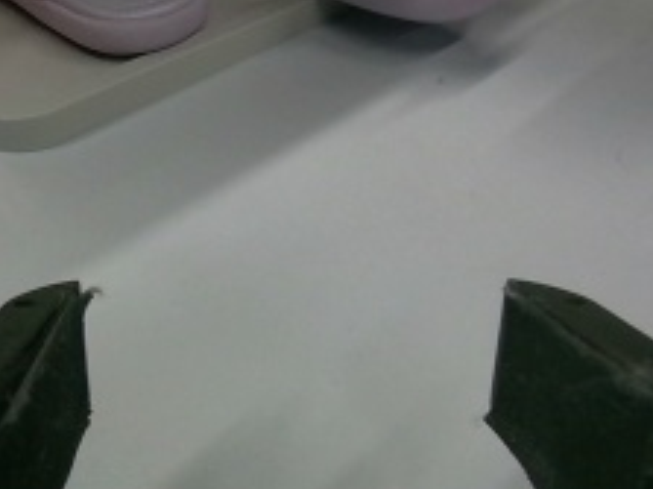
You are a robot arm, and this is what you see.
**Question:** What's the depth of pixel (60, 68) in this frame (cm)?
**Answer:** The range from the camera to pixel (60, 68) is 20.5 centimetres.

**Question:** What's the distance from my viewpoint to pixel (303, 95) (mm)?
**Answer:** Pixel (303, 95) appears at a camera distance of 222 millimetres.

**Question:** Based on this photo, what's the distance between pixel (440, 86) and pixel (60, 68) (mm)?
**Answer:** Going straight from pixel (440, 86) to pixel (60, 68) covers 131 millimetres.

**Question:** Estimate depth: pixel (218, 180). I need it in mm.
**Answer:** The estimated depth of pixel (218, 180) from the camera is 186 millimetres.

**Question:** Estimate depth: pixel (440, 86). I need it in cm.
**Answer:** In camera coordinates, pixel (440, 86) has a depth of 23.4 centimetres.

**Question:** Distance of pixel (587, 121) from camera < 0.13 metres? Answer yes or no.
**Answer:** No

